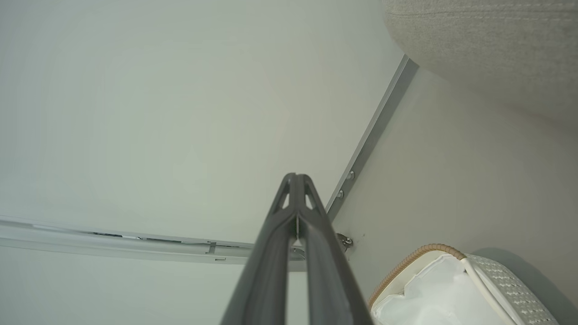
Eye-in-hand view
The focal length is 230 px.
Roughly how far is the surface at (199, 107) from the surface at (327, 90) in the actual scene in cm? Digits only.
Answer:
36.6
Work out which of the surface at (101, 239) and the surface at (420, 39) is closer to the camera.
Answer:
surface at (420, 39)
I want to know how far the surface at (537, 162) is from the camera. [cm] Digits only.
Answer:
36.6
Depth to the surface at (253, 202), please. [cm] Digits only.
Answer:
83.6
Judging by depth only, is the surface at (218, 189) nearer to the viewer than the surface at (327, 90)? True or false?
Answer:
False.
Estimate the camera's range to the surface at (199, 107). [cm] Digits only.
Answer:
62.2
